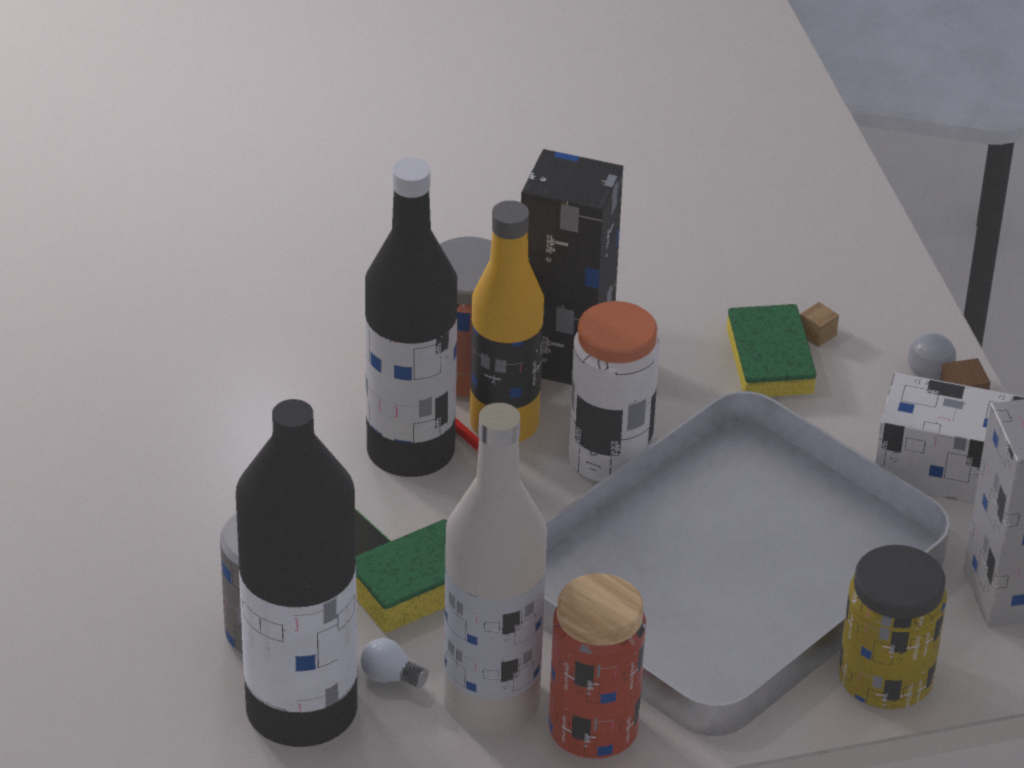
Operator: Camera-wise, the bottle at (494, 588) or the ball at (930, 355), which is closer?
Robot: the bottle
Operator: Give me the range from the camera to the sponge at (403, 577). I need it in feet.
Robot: 8.6ft
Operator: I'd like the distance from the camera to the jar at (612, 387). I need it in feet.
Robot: 8.8ft
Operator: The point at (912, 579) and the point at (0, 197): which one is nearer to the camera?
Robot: the point at (912, 579)
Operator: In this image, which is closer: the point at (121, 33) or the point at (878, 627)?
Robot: the point at (878, 627)
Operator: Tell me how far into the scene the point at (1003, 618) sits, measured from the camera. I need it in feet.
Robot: 8.6ft
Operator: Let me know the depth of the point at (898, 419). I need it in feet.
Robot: 8.9ft
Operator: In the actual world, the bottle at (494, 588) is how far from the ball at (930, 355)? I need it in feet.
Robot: 1.9ft
